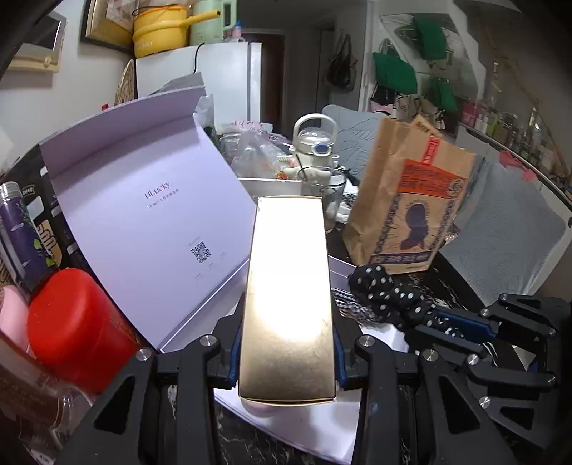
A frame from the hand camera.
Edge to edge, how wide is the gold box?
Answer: 3.4 cm
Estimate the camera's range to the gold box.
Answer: 7.4 cm
